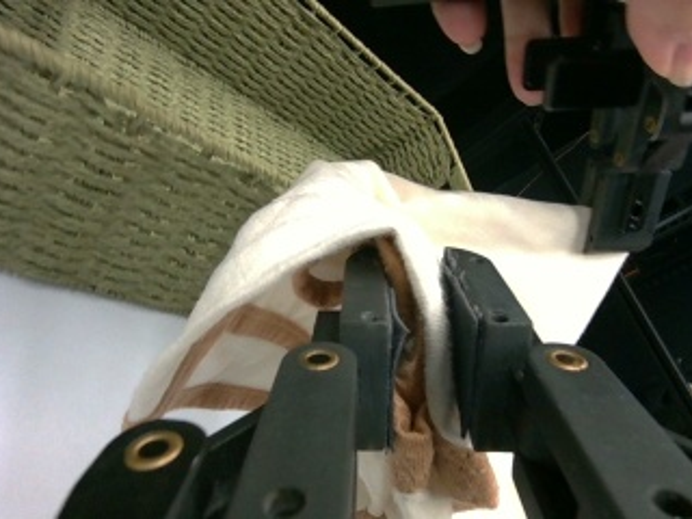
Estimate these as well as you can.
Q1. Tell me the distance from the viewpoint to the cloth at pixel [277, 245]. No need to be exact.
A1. about 11 centimeters

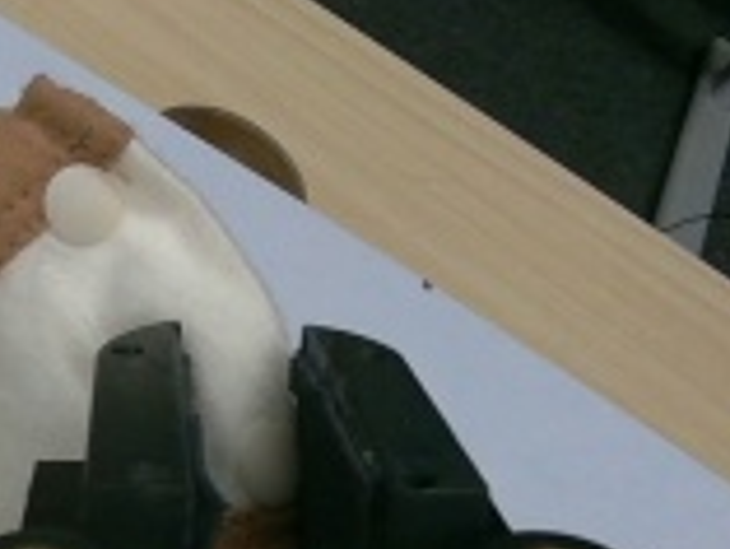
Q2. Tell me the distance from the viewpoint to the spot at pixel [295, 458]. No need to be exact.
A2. about 10 centimeters

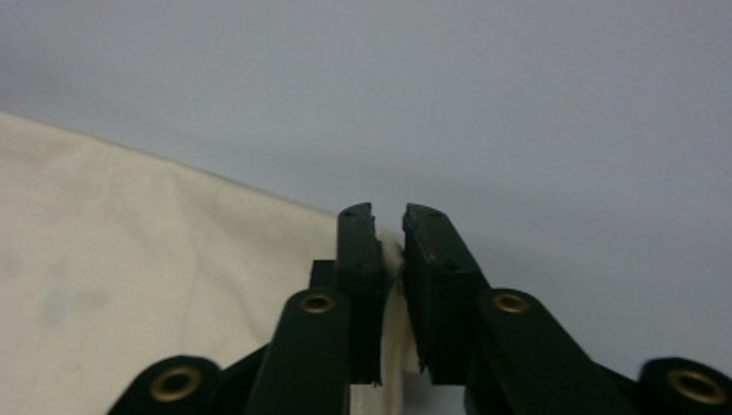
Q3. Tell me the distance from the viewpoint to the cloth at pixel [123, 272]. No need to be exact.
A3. about 15 centimeters

